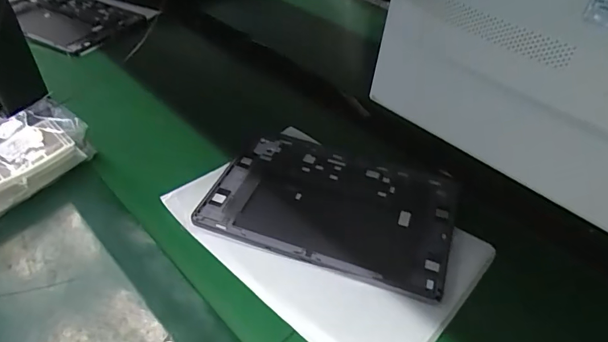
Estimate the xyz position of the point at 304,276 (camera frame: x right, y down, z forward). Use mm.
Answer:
(1, 102, 420)

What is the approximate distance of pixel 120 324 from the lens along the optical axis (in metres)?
0.38

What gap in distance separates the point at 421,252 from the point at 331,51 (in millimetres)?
979

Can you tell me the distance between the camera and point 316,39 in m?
1.36

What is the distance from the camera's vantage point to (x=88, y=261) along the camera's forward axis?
17.00 inches

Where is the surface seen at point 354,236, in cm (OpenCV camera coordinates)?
(5.3, 6.9, 45.4)

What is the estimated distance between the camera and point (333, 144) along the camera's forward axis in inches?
23.62

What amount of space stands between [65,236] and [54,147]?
11.2 cm

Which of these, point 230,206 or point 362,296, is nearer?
point 362,296

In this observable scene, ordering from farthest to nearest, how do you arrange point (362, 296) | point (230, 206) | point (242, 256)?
point (230, 206), point (242, 256), point (362, 296)

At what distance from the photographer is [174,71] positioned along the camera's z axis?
47.05 inches

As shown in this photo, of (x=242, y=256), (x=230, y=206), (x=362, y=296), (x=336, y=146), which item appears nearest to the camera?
(x=362, y=296)

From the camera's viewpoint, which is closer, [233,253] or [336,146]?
[233,253]

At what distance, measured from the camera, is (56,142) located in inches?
19.81

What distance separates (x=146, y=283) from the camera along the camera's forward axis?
1.356 feet

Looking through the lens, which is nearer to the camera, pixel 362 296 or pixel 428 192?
pixel 362 296

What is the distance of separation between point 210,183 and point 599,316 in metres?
0.45

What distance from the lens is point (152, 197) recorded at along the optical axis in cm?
49.4

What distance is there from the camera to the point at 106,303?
0.40 m

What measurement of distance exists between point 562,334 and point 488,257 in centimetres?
14.3

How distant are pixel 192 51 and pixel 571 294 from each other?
0.97 metres

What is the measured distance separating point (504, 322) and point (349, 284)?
22.3 centimetres

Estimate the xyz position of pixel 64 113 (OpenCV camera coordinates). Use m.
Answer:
(-0.290, -0.070, 0.523)
